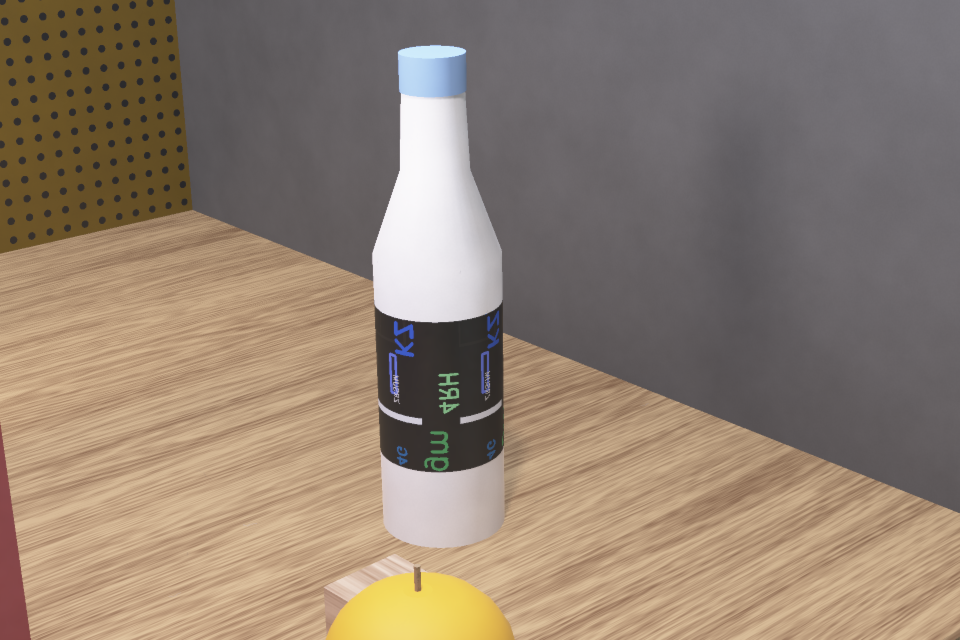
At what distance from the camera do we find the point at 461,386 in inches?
26.90

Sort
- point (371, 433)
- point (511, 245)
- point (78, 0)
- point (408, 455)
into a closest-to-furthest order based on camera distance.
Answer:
point (408, 455) < point (371, 433) < point (511, 245) < point (78, 0)

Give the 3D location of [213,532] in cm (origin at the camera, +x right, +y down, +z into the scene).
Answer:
(-13.0, 10.4, 72.8)

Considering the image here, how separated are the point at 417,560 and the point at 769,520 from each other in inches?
6.88

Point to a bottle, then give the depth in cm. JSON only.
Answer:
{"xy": [438, 322], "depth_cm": 67.0}

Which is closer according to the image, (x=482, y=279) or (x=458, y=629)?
(x=458, y=629)

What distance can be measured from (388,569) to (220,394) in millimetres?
276

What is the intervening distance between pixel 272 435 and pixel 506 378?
15.2 cm

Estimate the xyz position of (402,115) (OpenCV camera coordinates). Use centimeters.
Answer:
(-3.4, -9.1, 66.1)

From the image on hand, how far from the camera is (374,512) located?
29.33 inches

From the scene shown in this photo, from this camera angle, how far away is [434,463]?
69.5 centimetres

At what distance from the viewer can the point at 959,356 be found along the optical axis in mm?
713

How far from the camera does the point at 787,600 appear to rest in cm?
66.3

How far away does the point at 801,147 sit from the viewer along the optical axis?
29.69 inches

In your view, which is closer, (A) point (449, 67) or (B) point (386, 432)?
(A) point (449, 67)

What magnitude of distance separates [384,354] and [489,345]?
0.049 m

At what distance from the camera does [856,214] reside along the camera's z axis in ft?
2.423

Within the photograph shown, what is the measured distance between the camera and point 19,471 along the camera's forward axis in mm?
794
